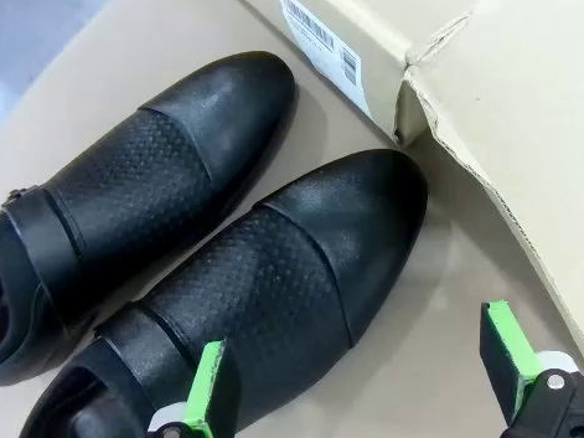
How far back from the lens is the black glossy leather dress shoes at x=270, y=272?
about 20.5 cm
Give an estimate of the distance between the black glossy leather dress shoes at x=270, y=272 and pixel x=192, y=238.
about 5.6 cm
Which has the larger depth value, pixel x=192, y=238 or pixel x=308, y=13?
pixel x=192, y=238
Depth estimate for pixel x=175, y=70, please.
about 28.2 cm
